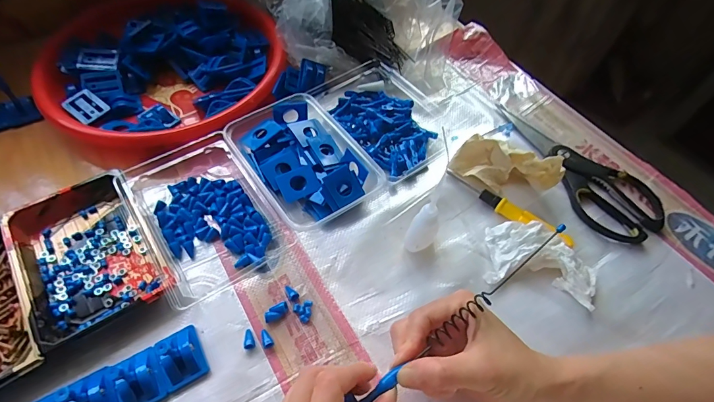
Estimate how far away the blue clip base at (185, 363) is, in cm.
31.6
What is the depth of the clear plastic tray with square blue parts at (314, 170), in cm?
42.0
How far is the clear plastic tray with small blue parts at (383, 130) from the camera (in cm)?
47.3
